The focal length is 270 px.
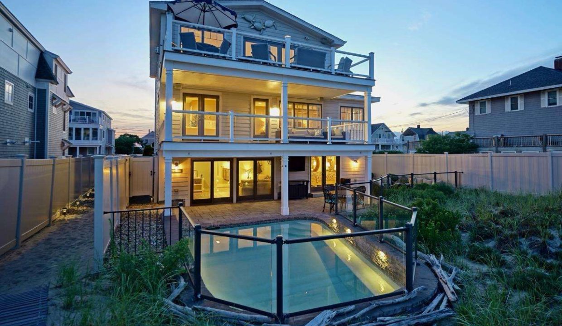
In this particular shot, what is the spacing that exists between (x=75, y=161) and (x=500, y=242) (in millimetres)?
13118

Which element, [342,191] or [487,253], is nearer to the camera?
[487,253]

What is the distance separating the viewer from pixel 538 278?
415cm

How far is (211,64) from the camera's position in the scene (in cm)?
871

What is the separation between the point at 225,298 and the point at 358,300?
6.29 feet

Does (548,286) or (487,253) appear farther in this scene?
(487,253)

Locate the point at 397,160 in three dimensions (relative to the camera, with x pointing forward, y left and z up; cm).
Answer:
(1628, -712, 15)

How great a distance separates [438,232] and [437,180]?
917 cm

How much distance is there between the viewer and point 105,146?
152 ft

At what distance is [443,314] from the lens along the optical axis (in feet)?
11.2

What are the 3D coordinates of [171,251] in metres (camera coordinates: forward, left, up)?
(4.14, 1.71, -1.38)

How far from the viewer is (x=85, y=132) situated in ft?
133

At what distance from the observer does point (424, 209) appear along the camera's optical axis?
6.23 m

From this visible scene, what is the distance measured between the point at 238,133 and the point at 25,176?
716 cm

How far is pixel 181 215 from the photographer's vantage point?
16.4 ft

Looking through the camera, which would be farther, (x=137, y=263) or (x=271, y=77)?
(x=271, y=77)

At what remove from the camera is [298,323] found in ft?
10.4

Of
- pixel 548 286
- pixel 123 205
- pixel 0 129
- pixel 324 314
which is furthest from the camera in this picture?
pixel 0 129

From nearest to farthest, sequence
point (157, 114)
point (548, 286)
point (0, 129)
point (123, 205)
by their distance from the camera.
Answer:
point (548, 286)
point (123, 205)
point (0, 129)
point (157, 114)

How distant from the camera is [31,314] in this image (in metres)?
3.08

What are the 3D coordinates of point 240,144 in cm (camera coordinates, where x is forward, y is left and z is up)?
(909, 138, 63)

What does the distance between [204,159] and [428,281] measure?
9.00m

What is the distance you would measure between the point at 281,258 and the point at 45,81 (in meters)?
18.8
